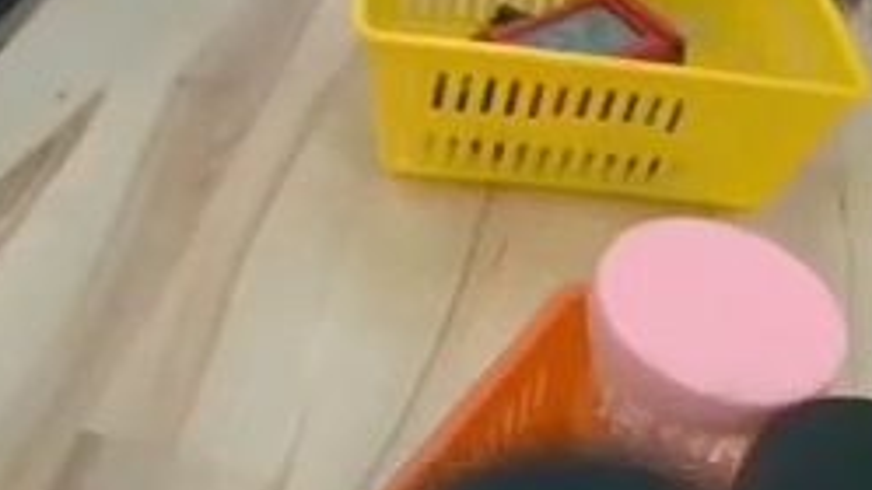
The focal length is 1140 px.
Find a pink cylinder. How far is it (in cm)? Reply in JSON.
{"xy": [716, 323], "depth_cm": 18.8}
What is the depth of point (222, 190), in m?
0.340
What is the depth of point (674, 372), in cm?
18.0
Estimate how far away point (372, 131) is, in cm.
34.5
